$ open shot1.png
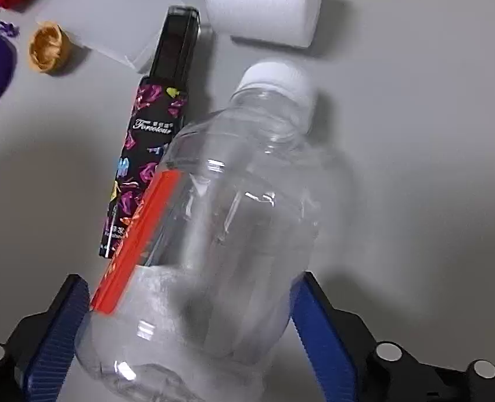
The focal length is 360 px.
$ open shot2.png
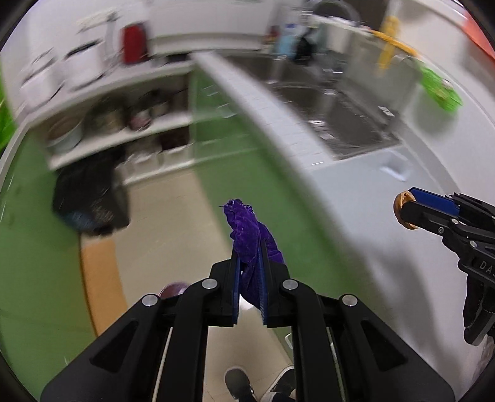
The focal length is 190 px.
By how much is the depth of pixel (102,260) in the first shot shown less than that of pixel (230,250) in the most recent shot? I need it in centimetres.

89.6

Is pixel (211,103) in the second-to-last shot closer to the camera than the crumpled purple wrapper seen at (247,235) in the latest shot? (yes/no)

no

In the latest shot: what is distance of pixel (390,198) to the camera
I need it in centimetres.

30.7

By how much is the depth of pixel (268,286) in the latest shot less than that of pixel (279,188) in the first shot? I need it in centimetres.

2.7

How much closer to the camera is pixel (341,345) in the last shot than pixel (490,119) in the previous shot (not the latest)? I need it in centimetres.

9.2

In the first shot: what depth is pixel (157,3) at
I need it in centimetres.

18.5

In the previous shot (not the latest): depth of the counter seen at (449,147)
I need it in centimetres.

14.3

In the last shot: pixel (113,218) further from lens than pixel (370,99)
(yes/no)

yes

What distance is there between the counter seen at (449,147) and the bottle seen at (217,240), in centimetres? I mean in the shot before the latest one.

11.7

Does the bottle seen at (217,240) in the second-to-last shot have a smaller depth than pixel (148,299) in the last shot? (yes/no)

no

